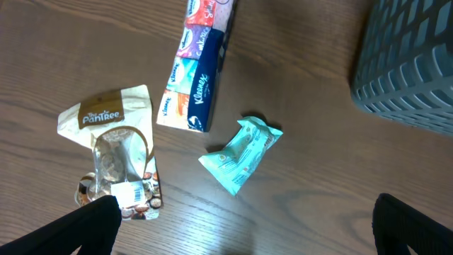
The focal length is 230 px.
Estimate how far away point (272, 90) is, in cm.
39.5
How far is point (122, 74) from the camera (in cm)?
40.8
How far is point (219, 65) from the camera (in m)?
0.381
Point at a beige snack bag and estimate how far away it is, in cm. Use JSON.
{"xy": [106, 123], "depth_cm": 36.0}
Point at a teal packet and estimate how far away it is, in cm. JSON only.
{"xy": [231, 163], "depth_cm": 34.8}
